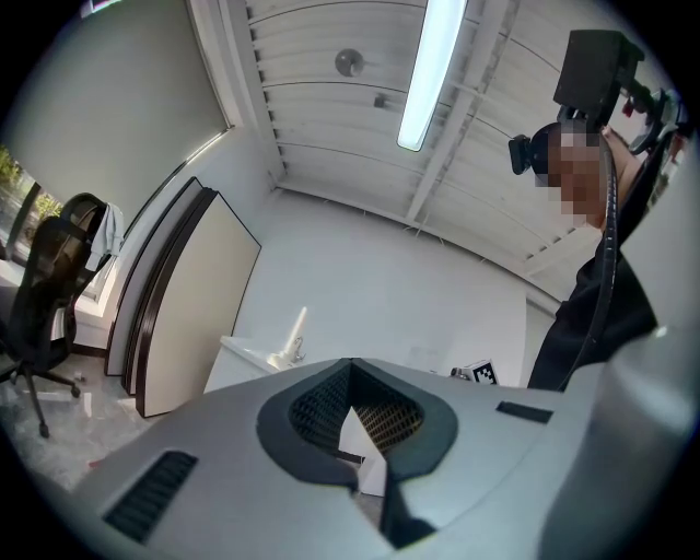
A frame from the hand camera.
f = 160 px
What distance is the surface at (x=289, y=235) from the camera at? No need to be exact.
Approx. 80 inches.

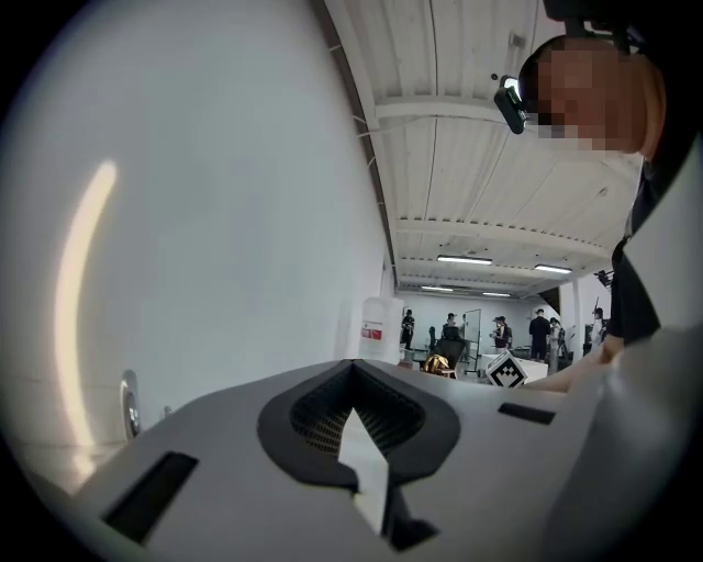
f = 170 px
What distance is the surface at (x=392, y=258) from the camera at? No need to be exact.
Approx. 173 inches.

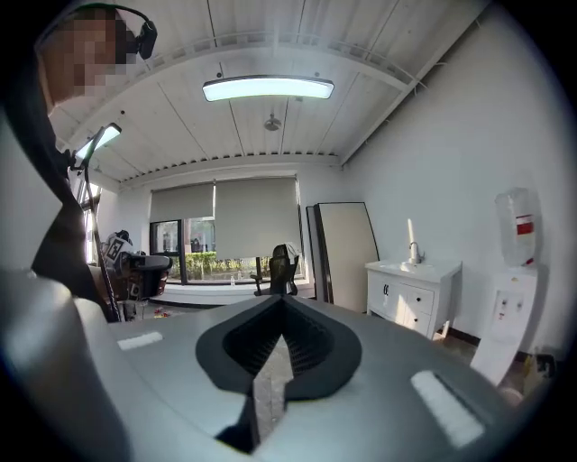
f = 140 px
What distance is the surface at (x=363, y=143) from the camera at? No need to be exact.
Approx. 82 inches.

